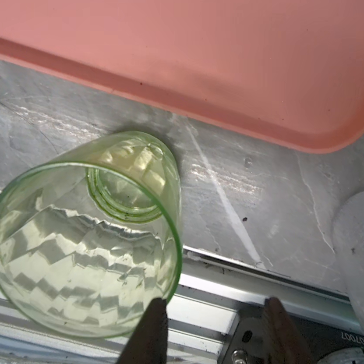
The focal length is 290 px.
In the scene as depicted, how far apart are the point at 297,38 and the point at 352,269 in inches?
4.76

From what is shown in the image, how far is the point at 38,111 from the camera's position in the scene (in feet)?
0.605

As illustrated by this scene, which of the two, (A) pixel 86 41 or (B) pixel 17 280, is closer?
(B) pixel 17 280

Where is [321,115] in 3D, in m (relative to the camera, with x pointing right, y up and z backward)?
(0.084, 0.037, -0.164)

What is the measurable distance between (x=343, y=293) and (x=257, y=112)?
14.6 cm

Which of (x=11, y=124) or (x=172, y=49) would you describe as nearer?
(x=172, y=49)

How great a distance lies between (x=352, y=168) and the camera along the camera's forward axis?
0.583 feet

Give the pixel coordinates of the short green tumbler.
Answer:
(81, 250)

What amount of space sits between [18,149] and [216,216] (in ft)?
0.424

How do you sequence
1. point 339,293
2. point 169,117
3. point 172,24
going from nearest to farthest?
point 172,24
point 169,117
point 339,293

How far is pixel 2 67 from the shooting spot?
0.581 ft

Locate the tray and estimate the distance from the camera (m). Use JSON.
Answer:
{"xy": [174, 5], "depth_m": 0.152}

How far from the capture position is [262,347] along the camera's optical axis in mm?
239

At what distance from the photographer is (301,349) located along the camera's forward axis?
0.240 feet

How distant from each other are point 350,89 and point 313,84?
2.2cm

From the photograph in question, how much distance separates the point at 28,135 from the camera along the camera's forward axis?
0.626 feet

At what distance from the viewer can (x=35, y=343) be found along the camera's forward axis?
25.2 centimetres

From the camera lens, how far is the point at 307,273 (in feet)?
0.689

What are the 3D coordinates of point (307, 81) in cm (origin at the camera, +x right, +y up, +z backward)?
(7.3, 5.5, -15.8)
